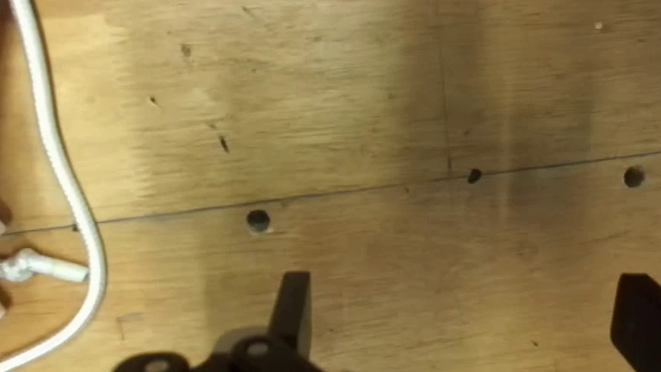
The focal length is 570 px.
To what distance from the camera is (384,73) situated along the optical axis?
8.85 inches

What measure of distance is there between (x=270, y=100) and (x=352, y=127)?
0.111ft

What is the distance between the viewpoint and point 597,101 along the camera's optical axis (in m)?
0.23

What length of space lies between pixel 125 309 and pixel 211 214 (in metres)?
0.05

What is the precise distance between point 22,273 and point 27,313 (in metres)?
0.02

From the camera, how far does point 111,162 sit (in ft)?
0.73

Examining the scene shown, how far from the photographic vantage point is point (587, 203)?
0.777 feet

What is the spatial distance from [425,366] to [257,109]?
131mm

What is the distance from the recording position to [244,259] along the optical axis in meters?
0.23

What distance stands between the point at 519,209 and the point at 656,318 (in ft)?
0.34

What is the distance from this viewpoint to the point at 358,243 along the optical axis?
23.4 centimetres

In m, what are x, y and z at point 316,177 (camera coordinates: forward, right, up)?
(0.229, -0.005, 0.003)

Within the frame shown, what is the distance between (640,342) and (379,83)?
131 millimetres

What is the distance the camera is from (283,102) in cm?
22.4

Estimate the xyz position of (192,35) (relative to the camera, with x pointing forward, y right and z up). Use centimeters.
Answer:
(21.9, -5.1, 5.6)

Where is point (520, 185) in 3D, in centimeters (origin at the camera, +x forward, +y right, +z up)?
(23.4, 8.0, 0.0)

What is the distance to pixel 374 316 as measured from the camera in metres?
0.24

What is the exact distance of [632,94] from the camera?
9.09 inches
